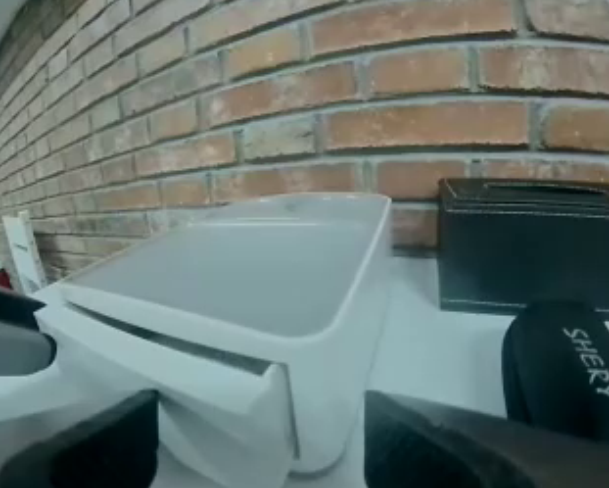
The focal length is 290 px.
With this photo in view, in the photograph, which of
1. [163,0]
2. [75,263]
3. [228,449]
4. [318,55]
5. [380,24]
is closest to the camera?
[228,449]

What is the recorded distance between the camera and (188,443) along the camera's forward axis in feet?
0.31

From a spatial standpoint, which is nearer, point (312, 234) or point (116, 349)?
point (116, 349)

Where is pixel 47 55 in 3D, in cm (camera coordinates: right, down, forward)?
(-60.9, -47.7, 49.2)

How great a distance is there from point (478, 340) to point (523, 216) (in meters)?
0.10

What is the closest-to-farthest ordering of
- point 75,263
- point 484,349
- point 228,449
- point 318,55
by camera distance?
point 228,449
point 484,349
point 318,55
point 75,263

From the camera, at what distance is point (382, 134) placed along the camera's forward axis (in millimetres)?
329

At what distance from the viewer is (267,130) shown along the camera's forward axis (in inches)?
14.84

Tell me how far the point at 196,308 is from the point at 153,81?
0.46m

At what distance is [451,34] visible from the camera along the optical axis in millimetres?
266

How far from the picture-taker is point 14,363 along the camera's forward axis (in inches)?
4.17

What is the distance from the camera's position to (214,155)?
1.373 ft

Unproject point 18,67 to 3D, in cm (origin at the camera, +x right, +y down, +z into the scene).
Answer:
(-81.7, -53.9, 55.3)

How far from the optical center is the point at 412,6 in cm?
26.8

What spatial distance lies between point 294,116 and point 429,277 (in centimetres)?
24.8

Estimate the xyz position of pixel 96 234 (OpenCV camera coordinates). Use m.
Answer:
(-0.502, -0.027, 0.613)

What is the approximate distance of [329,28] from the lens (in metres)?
0.30

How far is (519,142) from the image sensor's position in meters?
0.28

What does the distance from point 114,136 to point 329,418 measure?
0.60 m

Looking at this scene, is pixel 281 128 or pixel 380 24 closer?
pixel 380 24

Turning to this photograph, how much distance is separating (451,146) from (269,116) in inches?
8.79

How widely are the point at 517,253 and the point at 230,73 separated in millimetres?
390

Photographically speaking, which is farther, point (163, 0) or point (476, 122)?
point (163, 0)
